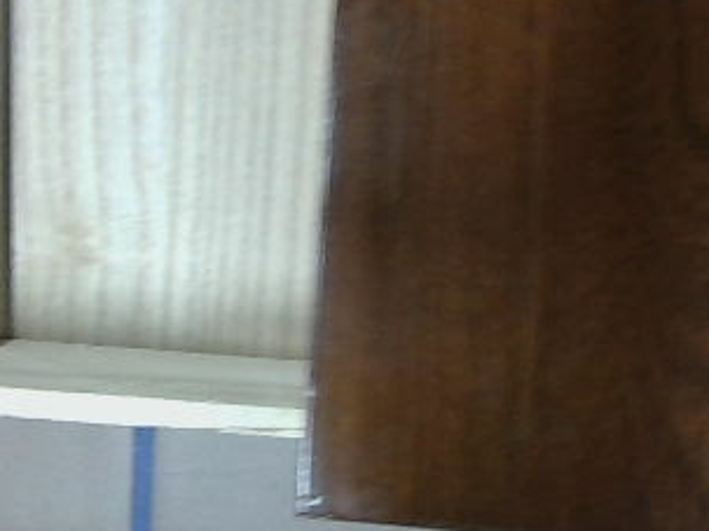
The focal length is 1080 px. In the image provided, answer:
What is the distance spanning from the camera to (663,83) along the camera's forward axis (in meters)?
0.282

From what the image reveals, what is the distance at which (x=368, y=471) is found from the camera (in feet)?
0.995

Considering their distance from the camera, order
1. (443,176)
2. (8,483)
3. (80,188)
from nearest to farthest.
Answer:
(443,176) < (80,188) < (8,483)

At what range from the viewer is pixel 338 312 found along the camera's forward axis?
0.964 feet

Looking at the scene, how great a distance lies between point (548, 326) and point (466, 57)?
76mm

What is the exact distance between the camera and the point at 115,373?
362 mm

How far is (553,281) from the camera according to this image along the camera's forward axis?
293 mm

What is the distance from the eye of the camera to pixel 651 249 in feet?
0.956

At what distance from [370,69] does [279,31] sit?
0.306 ft

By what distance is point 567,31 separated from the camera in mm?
279

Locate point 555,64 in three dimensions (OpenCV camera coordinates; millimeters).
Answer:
(52, -52, 281)

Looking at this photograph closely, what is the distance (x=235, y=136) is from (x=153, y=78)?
34 millimetres

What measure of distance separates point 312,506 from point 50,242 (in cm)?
14.3

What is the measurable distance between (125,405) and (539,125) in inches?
6.08

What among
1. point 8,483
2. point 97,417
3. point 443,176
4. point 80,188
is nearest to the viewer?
point 443,176

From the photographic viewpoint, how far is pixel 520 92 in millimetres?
282

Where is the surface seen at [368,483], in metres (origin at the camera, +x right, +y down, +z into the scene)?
(0.004, 0.061, 0.304)

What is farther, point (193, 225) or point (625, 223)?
point (193, 225)

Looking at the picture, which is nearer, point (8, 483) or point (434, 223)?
point (434, 223)

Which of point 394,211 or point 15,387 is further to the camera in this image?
point 15,387

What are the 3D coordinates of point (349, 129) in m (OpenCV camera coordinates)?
(-0.001, -0.036, 0.284)

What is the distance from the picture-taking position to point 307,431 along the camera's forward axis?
30.1cm

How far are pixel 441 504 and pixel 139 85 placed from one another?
0.174m
